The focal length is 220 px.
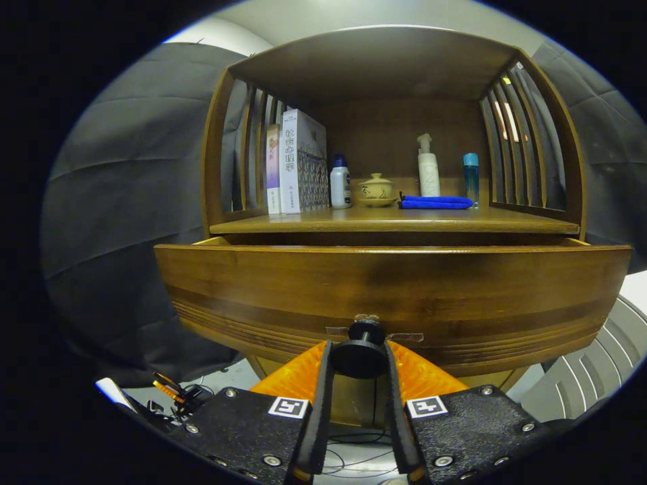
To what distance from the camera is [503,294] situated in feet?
0.386

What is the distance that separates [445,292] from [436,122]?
570 mm

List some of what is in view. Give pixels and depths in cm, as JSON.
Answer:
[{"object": "countertop stand books", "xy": [296, 161], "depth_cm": 39.9}, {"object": "blue bottle", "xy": [470, 177], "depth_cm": 38.6}, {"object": "folded blue cloth", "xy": [435, 203], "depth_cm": 36.5}, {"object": "round dark knob", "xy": [360, 353], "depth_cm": 11.7}, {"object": "small white bottle", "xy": [340, 182], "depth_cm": 45.8}, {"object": "lidded ceramic pot", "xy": [375, 190], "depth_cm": 44.2}]

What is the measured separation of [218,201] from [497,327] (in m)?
0.419

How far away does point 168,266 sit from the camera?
0.771 feet

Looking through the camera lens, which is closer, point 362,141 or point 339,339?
point 339,339

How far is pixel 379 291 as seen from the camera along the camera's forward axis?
0.150 meters

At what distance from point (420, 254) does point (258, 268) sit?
0.129m

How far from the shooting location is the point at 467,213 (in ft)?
0.928

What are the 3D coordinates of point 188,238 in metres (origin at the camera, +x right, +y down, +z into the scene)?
(-0.585, -0.025, 0.823)

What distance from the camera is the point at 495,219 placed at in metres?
0.213

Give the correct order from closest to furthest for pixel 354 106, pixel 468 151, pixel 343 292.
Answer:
pixel 343 292
pixel 468 151
pixel 354 106

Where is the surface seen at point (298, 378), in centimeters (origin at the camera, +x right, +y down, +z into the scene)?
(-1.5, 7.6, 9.0)

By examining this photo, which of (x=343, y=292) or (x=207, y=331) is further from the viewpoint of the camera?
(x=207, y=331)

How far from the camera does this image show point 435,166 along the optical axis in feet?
1.397

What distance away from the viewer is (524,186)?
27.3 centimetres

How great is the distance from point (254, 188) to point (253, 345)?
1.178 feet

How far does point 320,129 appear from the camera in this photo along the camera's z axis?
0.493 metres
